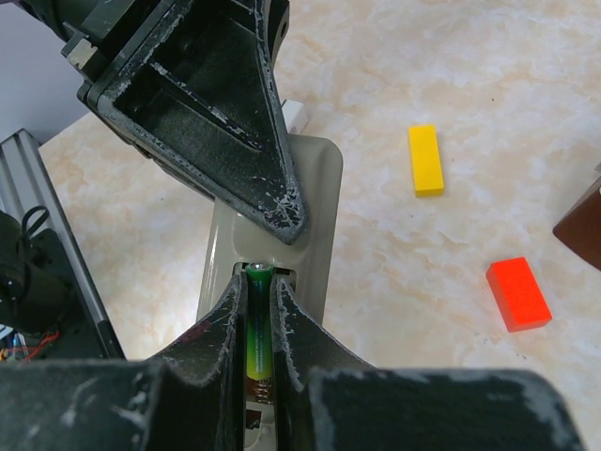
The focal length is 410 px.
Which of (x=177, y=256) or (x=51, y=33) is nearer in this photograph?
(x=177, y=256)

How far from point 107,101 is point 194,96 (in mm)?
29

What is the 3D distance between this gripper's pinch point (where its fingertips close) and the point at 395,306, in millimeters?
230

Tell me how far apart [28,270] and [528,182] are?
1.532 ft

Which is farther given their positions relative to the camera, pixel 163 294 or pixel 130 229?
pixel 130 229

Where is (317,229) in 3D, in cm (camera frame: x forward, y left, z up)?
(15.6, -0.6, -0.2)

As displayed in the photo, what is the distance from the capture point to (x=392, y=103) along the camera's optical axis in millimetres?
453

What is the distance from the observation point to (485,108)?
0.43m

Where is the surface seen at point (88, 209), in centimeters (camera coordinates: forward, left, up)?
(47.5, 25.8, 1.9)

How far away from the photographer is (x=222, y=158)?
0.15 meters

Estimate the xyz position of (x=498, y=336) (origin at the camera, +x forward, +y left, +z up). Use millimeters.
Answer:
(326, -154, -87)

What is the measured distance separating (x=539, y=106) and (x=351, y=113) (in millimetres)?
184

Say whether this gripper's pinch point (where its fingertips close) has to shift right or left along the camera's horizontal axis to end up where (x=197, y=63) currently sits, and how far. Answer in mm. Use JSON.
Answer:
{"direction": "left", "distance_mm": 24}

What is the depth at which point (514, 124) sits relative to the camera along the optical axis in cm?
41.0

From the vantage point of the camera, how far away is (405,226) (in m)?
0.38

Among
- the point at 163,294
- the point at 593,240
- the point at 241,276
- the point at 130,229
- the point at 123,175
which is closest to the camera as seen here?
the point at 241,276

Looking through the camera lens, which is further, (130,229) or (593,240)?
(130,229)

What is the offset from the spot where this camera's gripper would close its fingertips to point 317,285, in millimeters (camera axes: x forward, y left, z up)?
(7, -21, -1)

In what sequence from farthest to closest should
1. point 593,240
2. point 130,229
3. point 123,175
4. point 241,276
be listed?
point 123,175 > point 130,229 > point 593,240 > point 241,276

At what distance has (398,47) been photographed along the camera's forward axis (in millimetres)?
490

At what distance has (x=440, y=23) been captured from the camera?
1.620 ft

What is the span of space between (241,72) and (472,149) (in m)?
0.32

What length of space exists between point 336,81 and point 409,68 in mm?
83

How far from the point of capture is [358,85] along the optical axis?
475mm

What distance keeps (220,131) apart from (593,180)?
1.185ft

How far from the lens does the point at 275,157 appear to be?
14.8 centimetres

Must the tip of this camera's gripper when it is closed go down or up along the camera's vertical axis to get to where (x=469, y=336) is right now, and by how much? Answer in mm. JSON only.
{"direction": "down", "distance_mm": 67}
